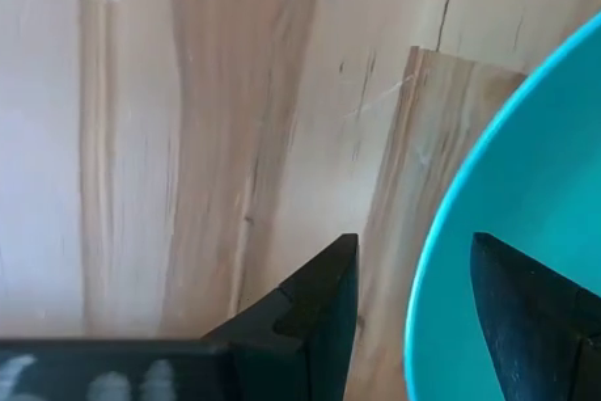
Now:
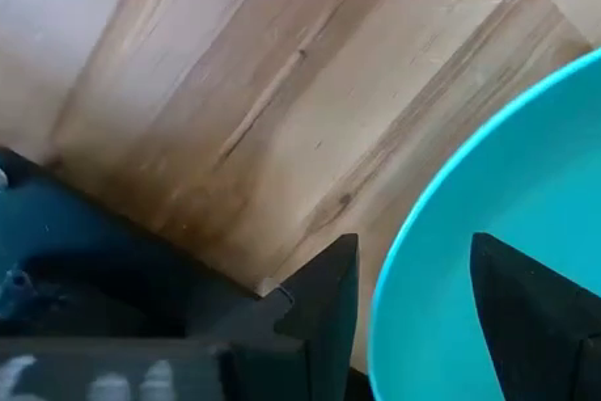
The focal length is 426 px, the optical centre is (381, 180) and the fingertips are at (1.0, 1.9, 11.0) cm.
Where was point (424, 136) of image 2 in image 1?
[400, 234]
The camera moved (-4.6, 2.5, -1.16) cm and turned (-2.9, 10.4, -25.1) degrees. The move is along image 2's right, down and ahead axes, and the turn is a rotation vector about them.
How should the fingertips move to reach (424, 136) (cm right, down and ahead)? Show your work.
Same point in image 1: (400, 234)
Lens distortion: small
Corrected for the turn = (400, 234) rotated by (2.9, -10.4, 25.1) degrees = (304, 200)
Disparity in x = 304 - 424 = -120 px
Pixels from centre = 304 - 381 = -77 px
Depth = (focal length * move right - pixels from centre * move ahead) / disparity = (426 * (-4.6) - (-77) * (-1.16)) / (-120) = (-1959.6 - 89.32) / (-120) = -2048.92 / (-120) = 17.1 cm
Right of the camera = (x - centre x) * depth / focal length = (424 - 381) * 17.1 / 426 = 1.7 cm
Down from the camera = (y - centre y) * depth / focal length = (136 - 180) * 17.1 / 426 = -1.8 cm
From the fingertips = (right, down, depth) - fingertips = (1.7, -1.8, 17.1) - (1.0, 1.9, 11.0) = (0.7, -3.7, 6.1) cm
Between the fingers? no
